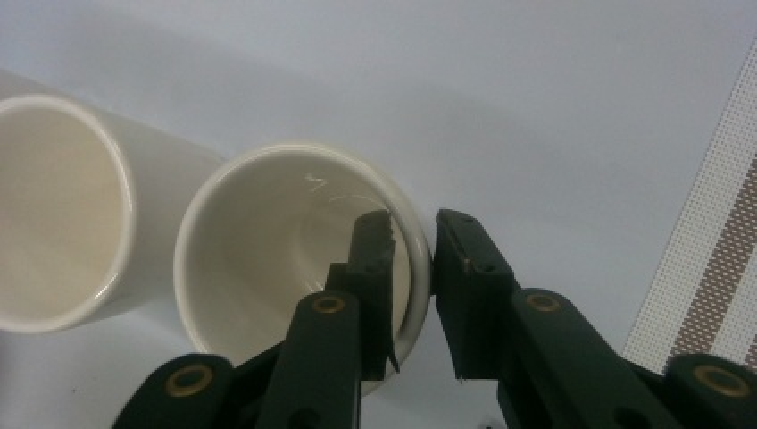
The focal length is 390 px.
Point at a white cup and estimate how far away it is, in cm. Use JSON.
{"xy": [274, 210], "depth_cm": 12.6}
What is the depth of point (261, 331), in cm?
11.2
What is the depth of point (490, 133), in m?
0.150
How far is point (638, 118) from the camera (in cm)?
14.2
